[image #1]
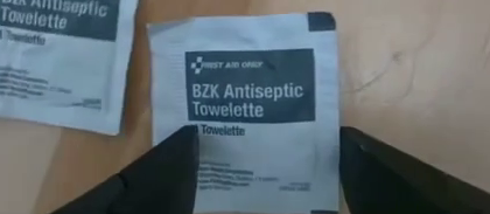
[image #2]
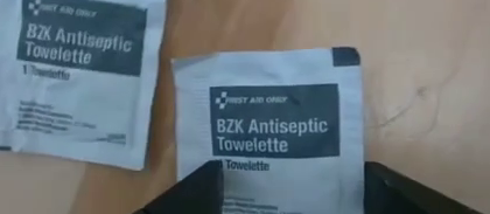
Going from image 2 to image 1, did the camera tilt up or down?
down
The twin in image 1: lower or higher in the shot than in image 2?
higher
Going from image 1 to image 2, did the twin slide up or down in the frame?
down
